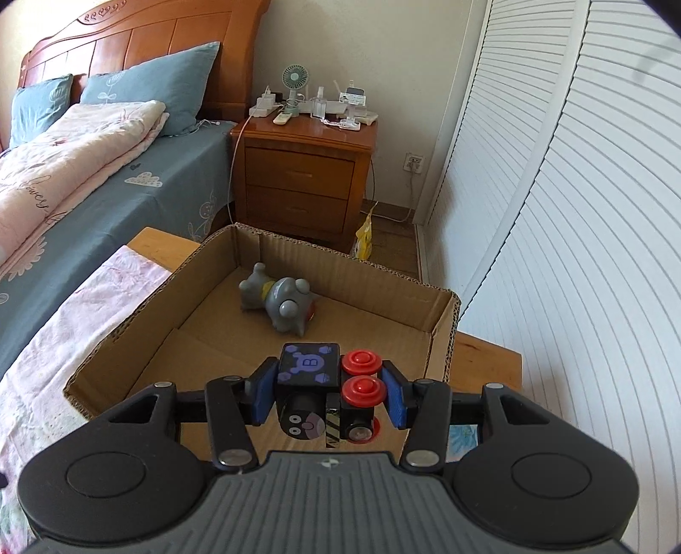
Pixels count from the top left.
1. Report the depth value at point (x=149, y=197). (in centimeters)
Maybe 65.4 cm.
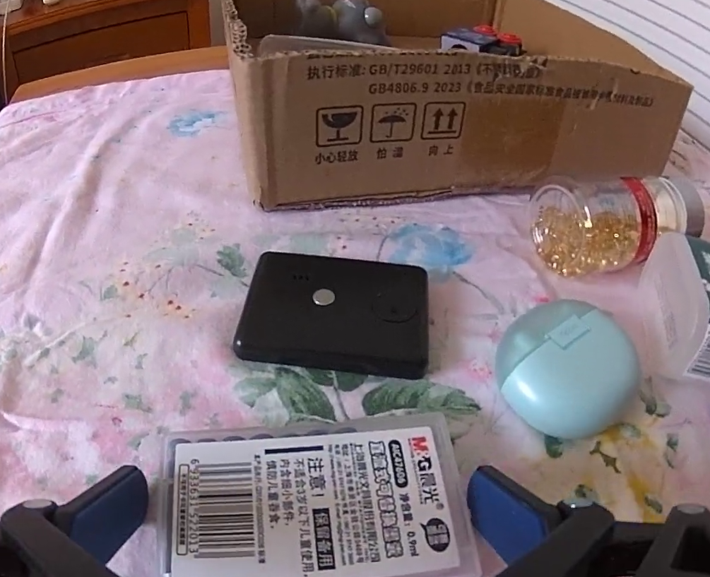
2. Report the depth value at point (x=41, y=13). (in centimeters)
Maybe 80.9 cm.
